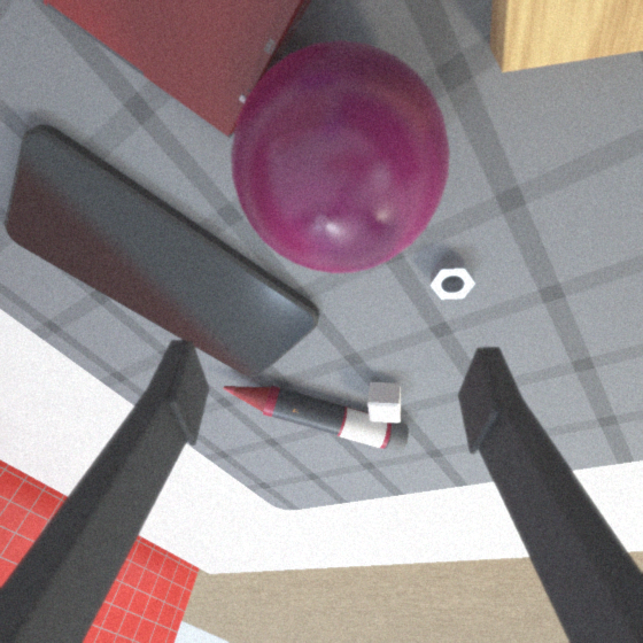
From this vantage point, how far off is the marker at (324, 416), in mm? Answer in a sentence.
The depth of the marker at (324, 416) is 265 mm.
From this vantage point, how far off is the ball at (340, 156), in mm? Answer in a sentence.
The depth of the ball at (340, 156) is 105 mm.
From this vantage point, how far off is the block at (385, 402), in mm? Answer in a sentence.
The depth of the block at (385, 402) is 244 mm.
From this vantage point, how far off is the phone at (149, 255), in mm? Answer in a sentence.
The depth of the phone at (149, 255) is 209 mm.
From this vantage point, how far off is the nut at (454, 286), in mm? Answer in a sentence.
The depth of the nut at (454, 286) is 198 mm.
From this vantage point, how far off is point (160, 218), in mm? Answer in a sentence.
The depth of point (160, 218) is 193 mm.
